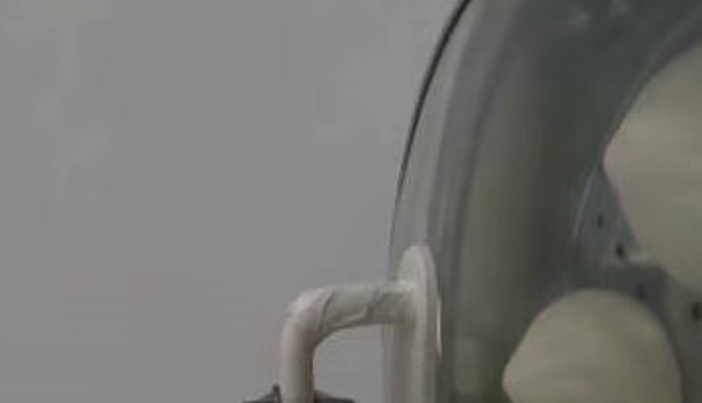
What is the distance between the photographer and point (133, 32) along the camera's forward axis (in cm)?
49.4

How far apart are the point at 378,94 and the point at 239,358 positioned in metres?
0.23

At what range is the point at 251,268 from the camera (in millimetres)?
485

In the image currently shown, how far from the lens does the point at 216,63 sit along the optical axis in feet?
1.65

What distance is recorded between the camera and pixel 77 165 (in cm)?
47.1

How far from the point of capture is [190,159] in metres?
0.49

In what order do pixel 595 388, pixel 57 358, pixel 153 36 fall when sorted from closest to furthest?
pixel 595 388 < pixel 57 358 < pixel 153 36

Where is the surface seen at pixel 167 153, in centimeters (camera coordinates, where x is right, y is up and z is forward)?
(-14.2, 3.7, 48.5)

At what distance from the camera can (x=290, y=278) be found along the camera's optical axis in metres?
0.49

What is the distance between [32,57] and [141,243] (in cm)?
16.7

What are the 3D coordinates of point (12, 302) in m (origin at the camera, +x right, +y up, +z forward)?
(-0.254, -0.074, 0.447)

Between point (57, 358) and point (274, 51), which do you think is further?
point (274, 51)

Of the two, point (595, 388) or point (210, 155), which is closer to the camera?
point (595, 388)

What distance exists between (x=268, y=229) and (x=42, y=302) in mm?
180

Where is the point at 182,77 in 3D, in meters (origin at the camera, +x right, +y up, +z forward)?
(-0.132, 0.096, 0.496)

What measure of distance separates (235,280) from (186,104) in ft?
0.46

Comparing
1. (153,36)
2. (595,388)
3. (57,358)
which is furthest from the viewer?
(153,36)

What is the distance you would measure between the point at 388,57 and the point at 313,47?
0.195 ft

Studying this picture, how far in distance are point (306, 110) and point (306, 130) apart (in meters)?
0.01

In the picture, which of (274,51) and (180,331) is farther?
(274,51)

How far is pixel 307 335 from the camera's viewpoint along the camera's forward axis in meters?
0.20

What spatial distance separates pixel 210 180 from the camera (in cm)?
48.9

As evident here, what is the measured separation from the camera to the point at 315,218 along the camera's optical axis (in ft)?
1.64
